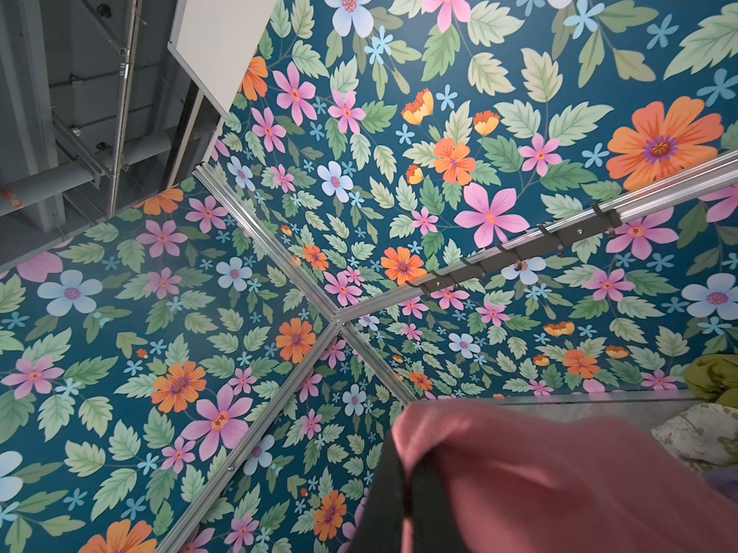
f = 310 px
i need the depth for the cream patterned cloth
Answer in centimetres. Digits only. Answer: 43.3
